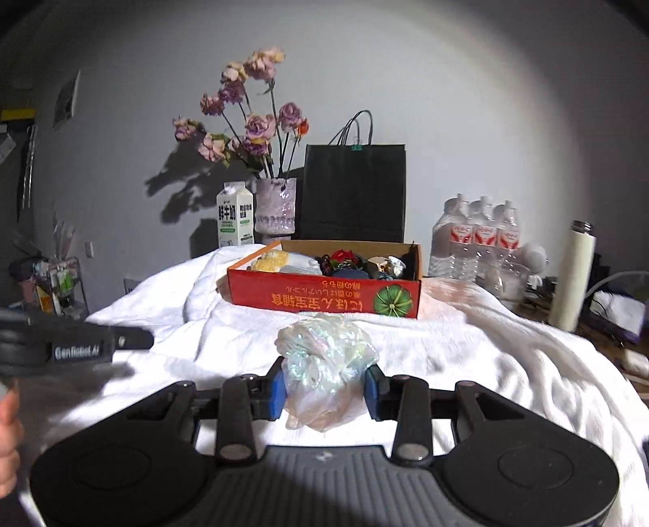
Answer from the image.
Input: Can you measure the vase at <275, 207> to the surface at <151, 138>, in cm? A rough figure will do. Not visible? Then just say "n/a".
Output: approximately 74 cm
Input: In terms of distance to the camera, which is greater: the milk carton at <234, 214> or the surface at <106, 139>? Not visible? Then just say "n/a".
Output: the surface at <106, 139>
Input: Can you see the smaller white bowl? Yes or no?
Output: no
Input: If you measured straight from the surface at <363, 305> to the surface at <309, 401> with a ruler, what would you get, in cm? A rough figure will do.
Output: approximately 34 cm
